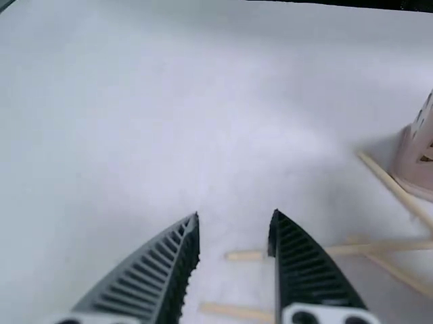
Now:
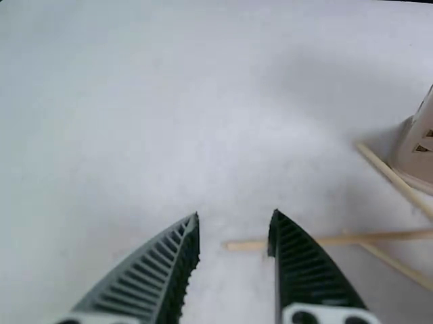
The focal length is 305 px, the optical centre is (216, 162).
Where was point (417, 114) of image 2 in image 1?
[417, 123]
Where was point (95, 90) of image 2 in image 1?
[96, 92]
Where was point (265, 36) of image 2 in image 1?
[266, 43]
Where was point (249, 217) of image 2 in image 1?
[250, 222]
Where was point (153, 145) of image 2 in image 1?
[154, 149]
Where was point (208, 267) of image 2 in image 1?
[208, 271]
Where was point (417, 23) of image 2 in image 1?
[415, 34]
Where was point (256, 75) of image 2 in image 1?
[257, 82]
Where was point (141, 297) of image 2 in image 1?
on the gripper
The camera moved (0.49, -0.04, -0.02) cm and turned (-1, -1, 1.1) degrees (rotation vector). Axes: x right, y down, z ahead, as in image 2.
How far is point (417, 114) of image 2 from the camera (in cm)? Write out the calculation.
Match in image 1: (417, 123)
Lens distortion: small
With the camera's turn undone = (417, 123) rotated by (1, 1, -1.1) degrees = (424, 113)
Parallax in x = 424 - 417 = 7 px, too small to triangulate
Depth by eye ~ 19.1 cm
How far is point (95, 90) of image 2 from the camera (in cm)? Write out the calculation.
Match in image 1: (96, 92)
Lens distortion: small
With the camera's turn undone = (96, 92) rotated by (1, 1, -1.1) degrees = (100, 89)
Parallax in x = 100 - 95 = 5 px, too small to triangulate
Depth by eye ~ 30.9 cm
